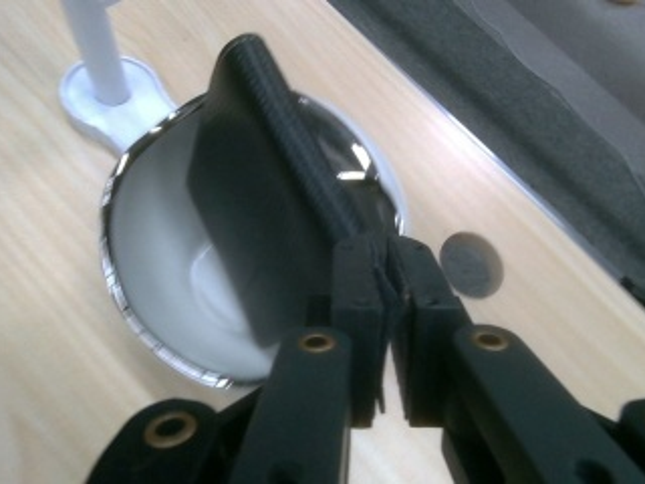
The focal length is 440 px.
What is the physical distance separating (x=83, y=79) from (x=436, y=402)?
293mm

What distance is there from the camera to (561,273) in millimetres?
326

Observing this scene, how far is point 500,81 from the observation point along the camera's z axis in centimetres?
142.4

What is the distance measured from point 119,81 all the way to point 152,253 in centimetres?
12.3

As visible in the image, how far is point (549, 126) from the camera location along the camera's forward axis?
1406 millimetres

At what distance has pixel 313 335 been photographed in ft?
0.236

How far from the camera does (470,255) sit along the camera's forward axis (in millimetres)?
315

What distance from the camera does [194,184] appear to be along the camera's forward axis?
20.9cm

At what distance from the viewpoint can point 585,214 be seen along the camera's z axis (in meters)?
1.311

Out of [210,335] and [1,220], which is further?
[1,220]

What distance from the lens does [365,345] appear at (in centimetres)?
7.7

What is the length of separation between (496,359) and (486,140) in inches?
54.55

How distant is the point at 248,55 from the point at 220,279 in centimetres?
14.5

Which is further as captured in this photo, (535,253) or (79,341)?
(535,253)

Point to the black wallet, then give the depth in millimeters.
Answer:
[254, 202], 169 millimeters

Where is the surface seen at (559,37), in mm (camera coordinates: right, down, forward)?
(879, -759, 1584)

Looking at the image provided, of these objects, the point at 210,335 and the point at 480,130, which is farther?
the point at 480,130

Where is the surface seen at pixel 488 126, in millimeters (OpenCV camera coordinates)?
(518, -361, 1343)

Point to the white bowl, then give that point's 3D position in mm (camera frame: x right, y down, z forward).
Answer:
(164, 303), at (-74, 29, 209)
